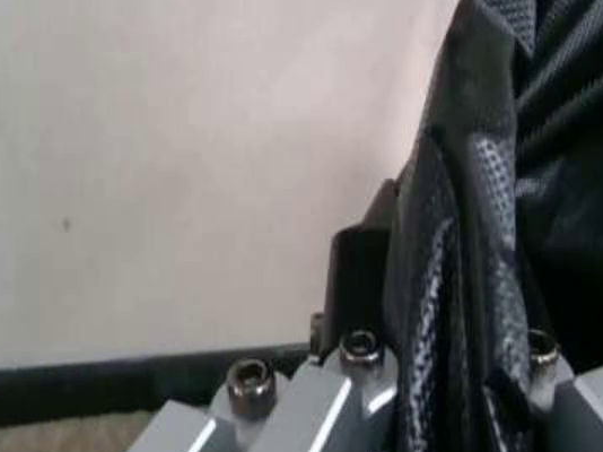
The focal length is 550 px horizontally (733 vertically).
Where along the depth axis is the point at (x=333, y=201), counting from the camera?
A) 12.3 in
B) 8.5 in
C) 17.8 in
C
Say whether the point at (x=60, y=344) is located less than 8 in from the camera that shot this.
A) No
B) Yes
A
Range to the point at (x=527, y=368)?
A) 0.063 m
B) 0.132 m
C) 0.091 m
C
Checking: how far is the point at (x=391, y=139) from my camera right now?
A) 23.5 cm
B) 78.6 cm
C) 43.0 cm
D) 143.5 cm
C
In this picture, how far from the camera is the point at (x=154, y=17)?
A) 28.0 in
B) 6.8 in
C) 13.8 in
C
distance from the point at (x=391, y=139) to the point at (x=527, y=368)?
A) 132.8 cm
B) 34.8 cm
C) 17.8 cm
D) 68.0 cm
B
